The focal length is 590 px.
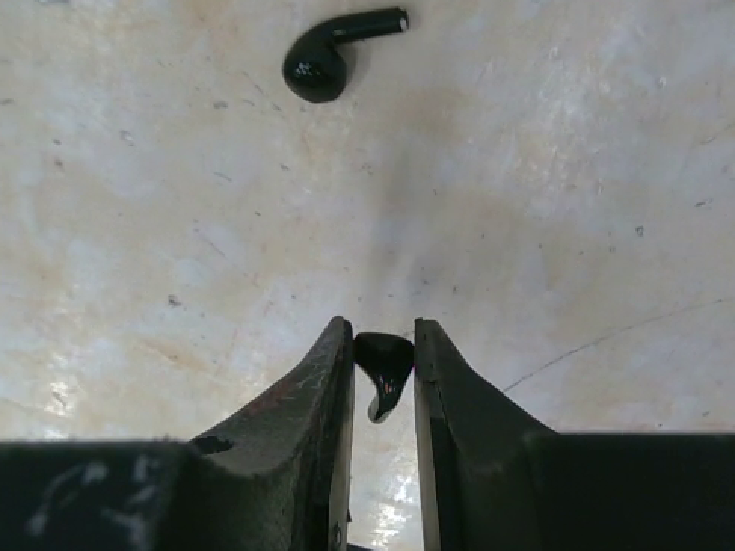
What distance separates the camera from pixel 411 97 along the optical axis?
148mm

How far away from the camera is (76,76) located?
0.155 metres

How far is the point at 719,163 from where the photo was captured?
14.7 cm

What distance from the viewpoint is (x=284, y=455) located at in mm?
68

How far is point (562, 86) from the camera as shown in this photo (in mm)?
142

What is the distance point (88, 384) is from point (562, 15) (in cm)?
18.6

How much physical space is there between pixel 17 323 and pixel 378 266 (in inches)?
4.72

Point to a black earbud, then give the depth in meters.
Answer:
[384, 367], 0.150 meters

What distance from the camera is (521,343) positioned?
7.10 inches

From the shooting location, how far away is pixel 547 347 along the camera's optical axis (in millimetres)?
180

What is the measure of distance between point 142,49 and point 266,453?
0.120 metres

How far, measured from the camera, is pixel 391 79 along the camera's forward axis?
0.146 meters

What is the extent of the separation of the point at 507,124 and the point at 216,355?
116 millimetres

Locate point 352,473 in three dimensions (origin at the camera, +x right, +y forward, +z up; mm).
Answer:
(-5, 215, -71)

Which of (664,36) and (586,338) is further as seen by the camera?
(586,338)

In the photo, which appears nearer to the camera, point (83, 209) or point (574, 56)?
point (574, 56)

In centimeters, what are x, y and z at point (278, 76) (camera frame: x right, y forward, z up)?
(-2.2, 14.9, 5.1)

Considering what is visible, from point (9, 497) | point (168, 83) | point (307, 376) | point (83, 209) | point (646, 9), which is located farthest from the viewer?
point (83, 209)
